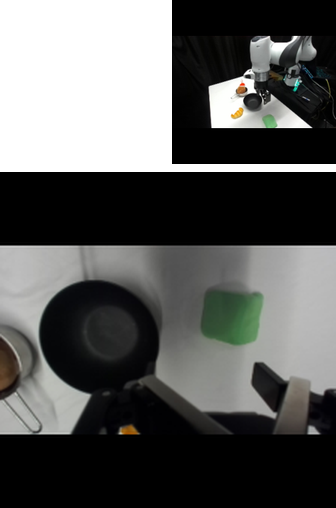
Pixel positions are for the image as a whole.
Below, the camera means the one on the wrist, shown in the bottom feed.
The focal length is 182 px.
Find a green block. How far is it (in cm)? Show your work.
Position in the image: (231, 316)
Edge pixels: (203, 316), (258, 319)
Size in pixels = √((258 - 203)² + (319 - 316)²) = 55 px
True size ≈ 8.8 cm
Depth = focal length × true size / size in pixels = 182 × 8.8 / 55 = 29.1 cm
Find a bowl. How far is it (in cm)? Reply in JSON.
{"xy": [99, 336], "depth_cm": 32.1}
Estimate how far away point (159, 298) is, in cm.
30.9
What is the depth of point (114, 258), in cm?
29.3
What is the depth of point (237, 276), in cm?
30.1
